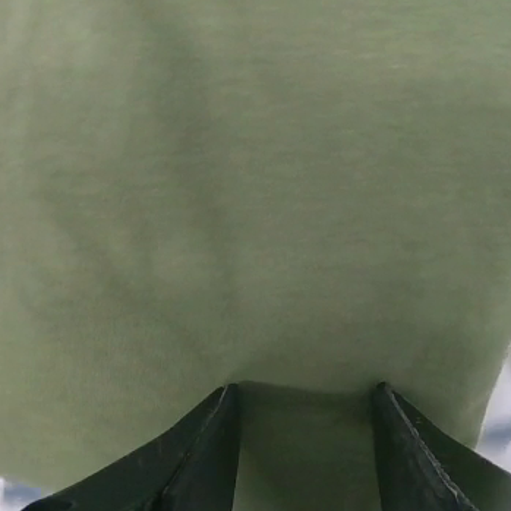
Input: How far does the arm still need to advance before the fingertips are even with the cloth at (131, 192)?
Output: 0.032 m
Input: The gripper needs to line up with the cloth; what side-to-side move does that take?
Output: 0.042 m left
